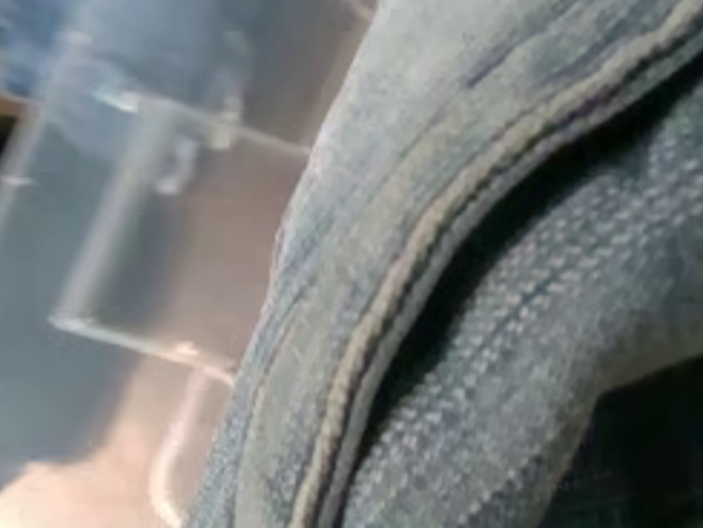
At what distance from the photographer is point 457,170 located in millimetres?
76

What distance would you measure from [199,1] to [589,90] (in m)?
0.29

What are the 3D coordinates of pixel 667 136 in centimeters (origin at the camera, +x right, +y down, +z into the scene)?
(2.3, -0.9, 7.0)

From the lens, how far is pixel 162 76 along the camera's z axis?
1.123ft

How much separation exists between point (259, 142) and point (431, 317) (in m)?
0.36

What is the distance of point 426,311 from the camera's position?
0.07m

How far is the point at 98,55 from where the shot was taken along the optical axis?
1.010ft

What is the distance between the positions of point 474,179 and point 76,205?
268mm

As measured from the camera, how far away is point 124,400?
1.441ft

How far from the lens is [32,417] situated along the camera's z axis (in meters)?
0.35

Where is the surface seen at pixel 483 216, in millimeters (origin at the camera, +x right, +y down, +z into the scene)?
(10, -4, 73)

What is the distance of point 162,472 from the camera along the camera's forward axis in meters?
0.42

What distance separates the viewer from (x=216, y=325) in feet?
1.39

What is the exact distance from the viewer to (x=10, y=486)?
0.46m

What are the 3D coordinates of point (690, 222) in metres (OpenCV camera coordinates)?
(0.024, -0.003, 0.068)

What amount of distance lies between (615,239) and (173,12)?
289 mm
